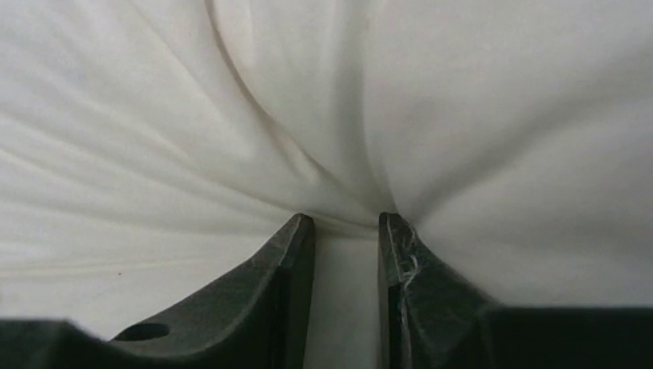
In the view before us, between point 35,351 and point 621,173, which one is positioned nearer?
point 35,351

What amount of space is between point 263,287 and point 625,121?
3.06 inches

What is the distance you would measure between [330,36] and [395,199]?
1.58 inches

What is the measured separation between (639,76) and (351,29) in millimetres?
62

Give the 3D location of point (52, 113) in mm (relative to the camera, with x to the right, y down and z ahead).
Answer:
(-68, -18, 149)

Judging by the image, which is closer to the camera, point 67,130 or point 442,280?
point 442,280

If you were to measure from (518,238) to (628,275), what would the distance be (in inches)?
0.90

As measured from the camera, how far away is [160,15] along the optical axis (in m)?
0.14

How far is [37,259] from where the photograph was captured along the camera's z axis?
152 millimetres

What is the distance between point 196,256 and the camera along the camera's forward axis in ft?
0.47

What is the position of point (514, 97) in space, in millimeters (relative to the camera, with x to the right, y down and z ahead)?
(40, -18, 118)

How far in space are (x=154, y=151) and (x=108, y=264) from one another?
0.03 metres

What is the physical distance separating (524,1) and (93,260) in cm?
11.9

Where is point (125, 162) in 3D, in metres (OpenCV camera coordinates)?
(-0.049, -0.006, 0.146)

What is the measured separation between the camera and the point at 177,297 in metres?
0.14

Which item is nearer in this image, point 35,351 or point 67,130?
point 35,351

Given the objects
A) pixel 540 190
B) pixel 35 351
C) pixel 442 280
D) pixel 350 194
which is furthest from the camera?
pixel 350 194

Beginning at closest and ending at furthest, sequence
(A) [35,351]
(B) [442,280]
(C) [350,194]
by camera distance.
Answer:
(A) [35,351]
(B) [442,280]
(C) [350,194]

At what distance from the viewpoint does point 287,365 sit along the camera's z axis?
0.12m

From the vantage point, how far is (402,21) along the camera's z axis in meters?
0.13

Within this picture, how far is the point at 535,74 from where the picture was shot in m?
0.12

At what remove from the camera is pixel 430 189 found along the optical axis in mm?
128

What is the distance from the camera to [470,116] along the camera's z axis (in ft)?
0.40
